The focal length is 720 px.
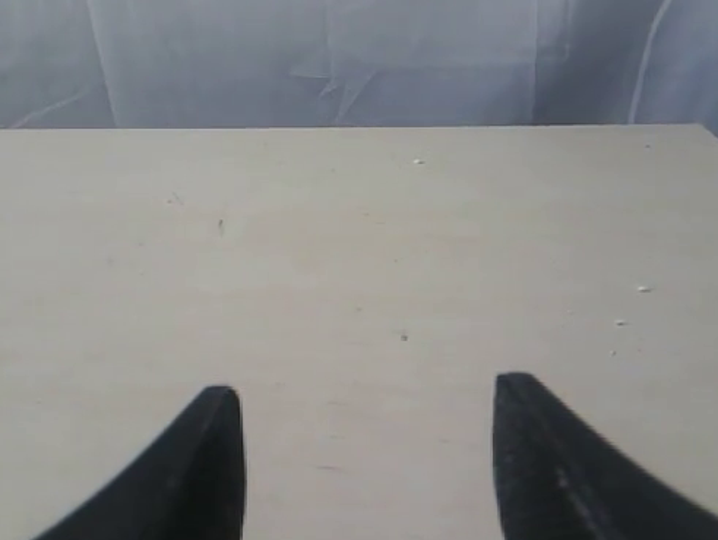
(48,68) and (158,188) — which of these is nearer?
(158,188)

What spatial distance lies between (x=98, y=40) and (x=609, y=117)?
1.859 ft

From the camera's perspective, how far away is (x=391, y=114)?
2.643 feet

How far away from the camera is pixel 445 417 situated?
0.375m

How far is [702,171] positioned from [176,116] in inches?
21.37

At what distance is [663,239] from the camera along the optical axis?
52.1 centimetres

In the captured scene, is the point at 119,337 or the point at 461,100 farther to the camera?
the point at 461,100

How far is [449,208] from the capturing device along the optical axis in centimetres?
55.8

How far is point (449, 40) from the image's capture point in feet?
2.483

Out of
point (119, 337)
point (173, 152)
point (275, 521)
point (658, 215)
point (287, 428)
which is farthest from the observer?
point (173, 152)

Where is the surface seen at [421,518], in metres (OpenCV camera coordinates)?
(0.028, 0.110, 0.326)

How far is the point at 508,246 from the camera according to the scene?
513 mm

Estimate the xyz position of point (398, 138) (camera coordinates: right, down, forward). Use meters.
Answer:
(0.037, -0.123, 0.666)

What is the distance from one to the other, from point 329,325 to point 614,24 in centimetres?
51.5

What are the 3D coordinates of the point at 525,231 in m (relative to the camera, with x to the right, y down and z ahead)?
(0.122, -0.028, 0.528)

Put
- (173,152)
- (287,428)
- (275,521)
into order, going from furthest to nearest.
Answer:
(173,152) → (287,428) → (275,521)

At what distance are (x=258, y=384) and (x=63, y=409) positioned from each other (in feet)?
0.327

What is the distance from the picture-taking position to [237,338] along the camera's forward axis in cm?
42.6

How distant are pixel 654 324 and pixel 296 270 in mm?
228

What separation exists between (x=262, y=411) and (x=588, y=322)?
204 mm

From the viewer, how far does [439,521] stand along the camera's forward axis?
325mm

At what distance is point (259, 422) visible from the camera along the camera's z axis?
37.3cm
